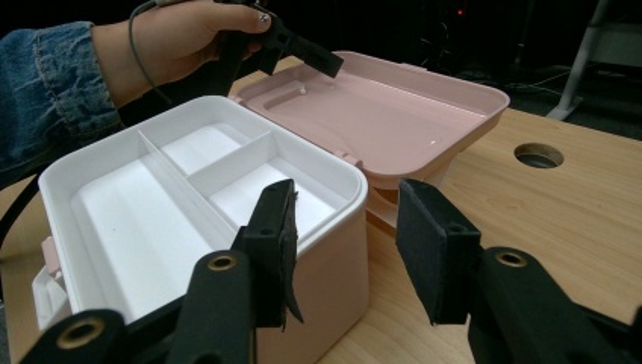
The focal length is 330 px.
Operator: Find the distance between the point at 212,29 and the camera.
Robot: 0.314 meters
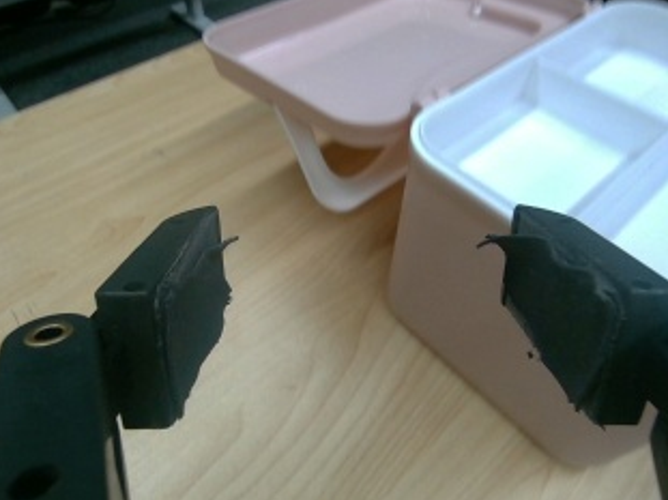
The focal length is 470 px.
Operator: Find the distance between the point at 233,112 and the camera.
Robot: 0.416 meters
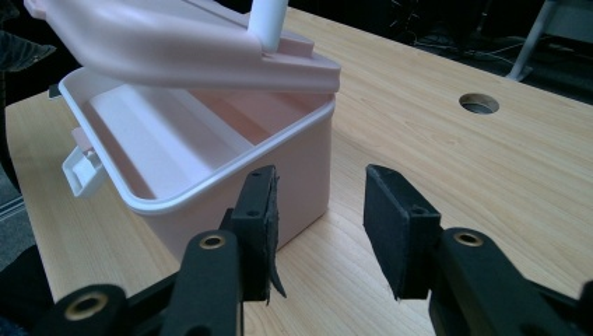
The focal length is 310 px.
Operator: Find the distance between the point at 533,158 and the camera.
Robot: 0.337 meters
